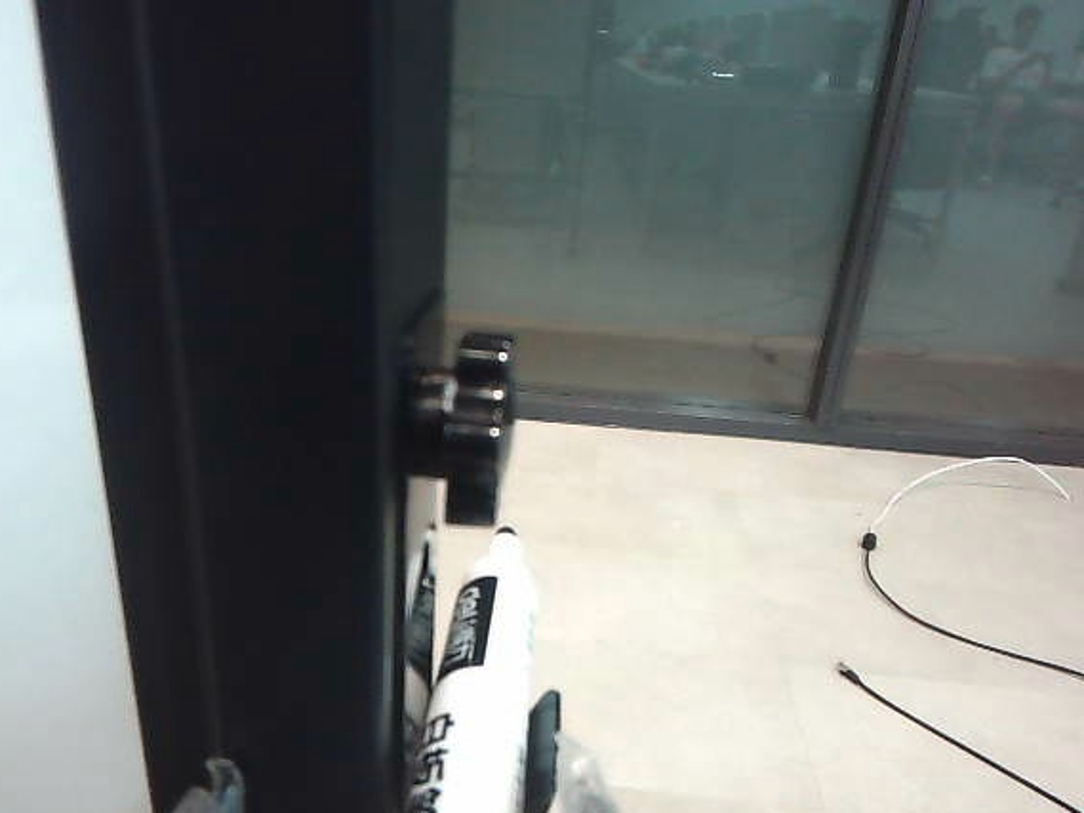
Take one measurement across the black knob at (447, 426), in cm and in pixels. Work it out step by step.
True span ~ 1.0 cm
Edge pixels: (413, 425), (510, 430)
Span in pixels = sqrt((510 - 413)**2 + (430 - 425)**2) = 97 px
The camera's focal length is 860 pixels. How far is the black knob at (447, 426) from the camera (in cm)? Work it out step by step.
Distance = focal length * true span / span in pixels = 860 * 1.0 / 97 = 8.9 cm
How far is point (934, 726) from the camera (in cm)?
132.1
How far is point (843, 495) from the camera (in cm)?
199.3
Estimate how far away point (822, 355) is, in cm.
205.9
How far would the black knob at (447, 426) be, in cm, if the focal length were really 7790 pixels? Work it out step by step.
Distance = focal length * true span / span in pixels = 7790 * 1.0 / 97 = 80.3 cm
